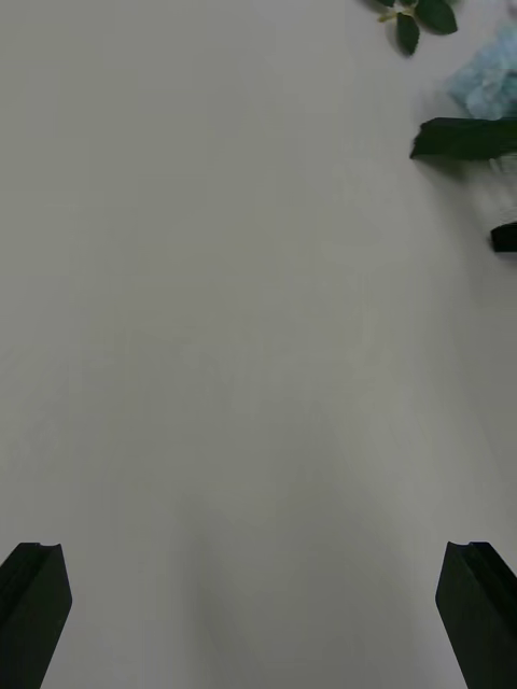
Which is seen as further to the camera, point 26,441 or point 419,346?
point 419,346

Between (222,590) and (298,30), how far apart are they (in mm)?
438

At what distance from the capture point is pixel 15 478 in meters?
0.212

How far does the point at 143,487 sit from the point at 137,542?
0.091ft

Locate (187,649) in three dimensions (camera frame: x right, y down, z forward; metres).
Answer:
(-0.035, 0.157, 0.215)

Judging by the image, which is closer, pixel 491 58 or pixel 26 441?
pixel 26 441

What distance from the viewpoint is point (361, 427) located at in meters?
0.281

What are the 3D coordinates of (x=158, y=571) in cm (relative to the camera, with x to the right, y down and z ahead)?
(-5.1, 11.9, 22.1)

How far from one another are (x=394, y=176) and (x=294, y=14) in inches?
6.84

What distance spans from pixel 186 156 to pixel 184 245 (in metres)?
0.071

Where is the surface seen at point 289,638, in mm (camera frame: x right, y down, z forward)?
(18, 163, 232)

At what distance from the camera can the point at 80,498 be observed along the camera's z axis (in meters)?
0.218

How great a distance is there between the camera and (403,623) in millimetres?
254

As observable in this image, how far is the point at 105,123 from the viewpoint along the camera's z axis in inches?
11.12

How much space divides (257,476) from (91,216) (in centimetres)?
18.9

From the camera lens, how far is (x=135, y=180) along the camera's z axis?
0.278m

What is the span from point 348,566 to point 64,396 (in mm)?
193

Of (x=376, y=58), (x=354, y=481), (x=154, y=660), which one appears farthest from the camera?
(x=376, y=58)

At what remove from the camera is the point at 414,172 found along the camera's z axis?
365 millimetres

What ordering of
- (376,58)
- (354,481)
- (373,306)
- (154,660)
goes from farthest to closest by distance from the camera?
1. (376,58)
2. (373,306)
3. (354,481)
4. (154,660)

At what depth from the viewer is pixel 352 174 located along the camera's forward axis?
341 mm

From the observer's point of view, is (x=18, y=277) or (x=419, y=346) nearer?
(x=18, y=277)

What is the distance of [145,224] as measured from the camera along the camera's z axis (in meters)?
0.272
